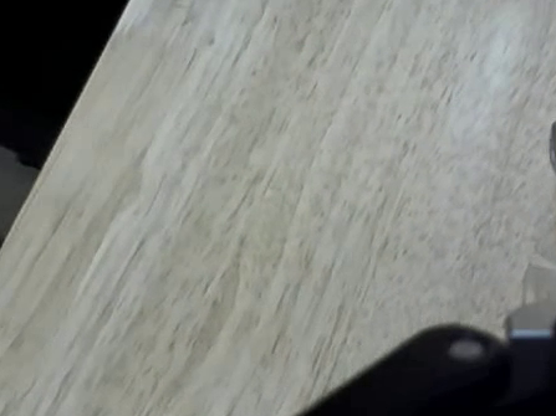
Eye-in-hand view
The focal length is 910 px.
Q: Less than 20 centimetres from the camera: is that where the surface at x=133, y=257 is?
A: No.
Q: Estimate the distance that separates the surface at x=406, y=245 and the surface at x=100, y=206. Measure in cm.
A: 11.9
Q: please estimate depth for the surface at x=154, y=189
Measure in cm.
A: 36.5
